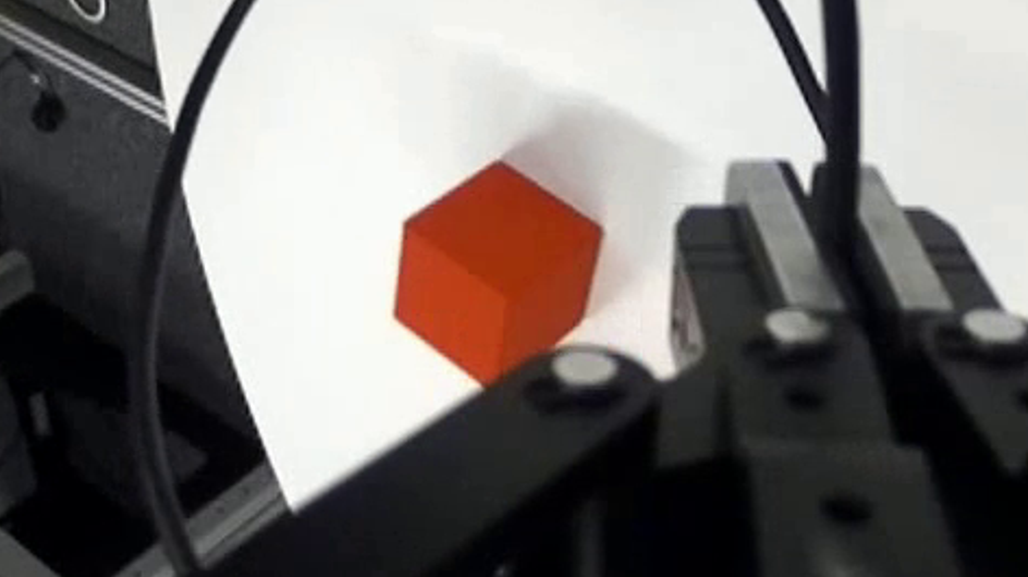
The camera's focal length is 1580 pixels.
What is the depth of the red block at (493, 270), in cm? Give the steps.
Actual size ≈ 7.1 cm
Endpoints: (434, 348), (552, 194)
Apparent size = √((552 - 434)² + (348 - 194)²) = 194 px
Distance = focal length × actual size / apparent size = 1580 × 7.1 / 194 = 57.8 cm
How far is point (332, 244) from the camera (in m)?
0.697
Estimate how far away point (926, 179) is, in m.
0.446
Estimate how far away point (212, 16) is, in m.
0.680
